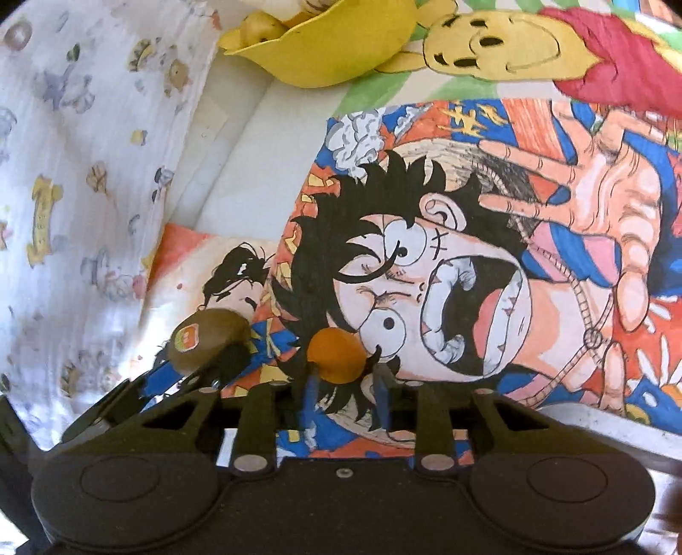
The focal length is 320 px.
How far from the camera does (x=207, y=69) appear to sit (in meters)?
0.249

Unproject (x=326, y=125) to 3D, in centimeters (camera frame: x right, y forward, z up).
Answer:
(-1.6, 25.9, 15.2)

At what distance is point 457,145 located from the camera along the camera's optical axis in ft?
0.614

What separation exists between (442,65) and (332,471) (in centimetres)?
30.4

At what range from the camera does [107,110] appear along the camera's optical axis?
0.187 m

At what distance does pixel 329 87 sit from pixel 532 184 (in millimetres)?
226

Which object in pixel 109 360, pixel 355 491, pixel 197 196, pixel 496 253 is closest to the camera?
pixel 355 491

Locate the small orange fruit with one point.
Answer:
[337, 354]

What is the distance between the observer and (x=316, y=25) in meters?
0.173

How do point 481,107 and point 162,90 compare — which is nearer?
point 481,107

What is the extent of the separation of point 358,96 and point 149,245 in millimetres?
242

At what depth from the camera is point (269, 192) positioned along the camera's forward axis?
27.2 centimetres

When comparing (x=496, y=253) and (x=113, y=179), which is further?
(x=113, y=179)

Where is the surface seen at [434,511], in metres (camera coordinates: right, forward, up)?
(0.015, 0.044, -0.037)

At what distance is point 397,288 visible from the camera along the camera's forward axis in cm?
18.9

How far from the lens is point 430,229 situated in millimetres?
188

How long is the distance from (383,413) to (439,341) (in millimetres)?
77

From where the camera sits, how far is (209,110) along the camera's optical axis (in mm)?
288
